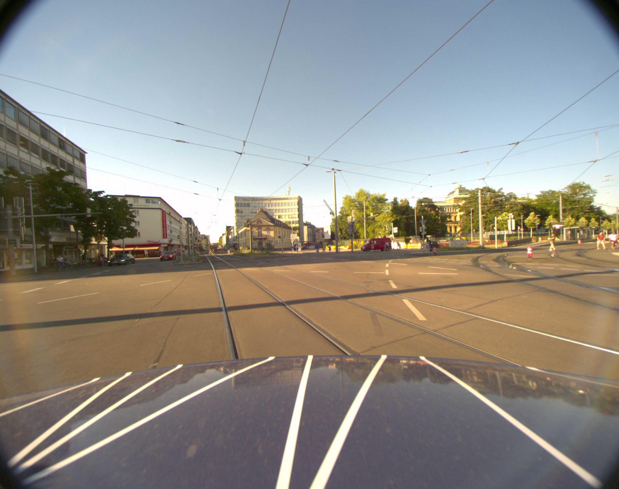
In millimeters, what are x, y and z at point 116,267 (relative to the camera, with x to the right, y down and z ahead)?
(-21318, 2256, 23838)

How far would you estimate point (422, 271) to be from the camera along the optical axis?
11350 millimetres

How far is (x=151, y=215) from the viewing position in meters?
57.0

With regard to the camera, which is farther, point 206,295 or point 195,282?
point 195,282

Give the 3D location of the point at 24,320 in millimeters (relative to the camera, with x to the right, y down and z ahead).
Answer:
(-7085, 1826, 5381)

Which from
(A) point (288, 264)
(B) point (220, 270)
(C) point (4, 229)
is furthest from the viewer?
(C) point (4, 229)

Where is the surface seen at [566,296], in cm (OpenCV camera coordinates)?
(700, 136, 596)

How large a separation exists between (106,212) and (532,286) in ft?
139

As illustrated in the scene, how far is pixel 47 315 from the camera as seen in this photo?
5.86 meters

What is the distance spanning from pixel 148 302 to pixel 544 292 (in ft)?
39.9

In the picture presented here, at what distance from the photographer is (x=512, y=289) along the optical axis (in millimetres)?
6991

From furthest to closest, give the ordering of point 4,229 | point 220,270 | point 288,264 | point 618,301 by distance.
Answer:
point 4,229 → point 288,264 → point 220,270 → point 618,301

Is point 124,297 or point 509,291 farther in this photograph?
point 124,297

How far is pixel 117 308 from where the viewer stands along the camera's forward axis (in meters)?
6.25

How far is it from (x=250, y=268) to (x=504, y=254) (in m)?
23.6

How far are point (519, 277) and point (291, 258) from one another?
62.0 ft

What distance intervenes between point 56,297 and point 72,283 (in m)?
5.28

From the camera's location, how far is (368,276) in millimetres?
10566

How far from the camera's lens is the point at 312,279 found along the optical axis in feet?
35.2

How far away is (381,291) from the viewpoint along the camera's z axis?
7.40m

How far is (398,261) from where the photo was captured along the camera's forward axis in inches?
714

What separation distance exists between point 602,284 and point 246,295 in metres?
11.7
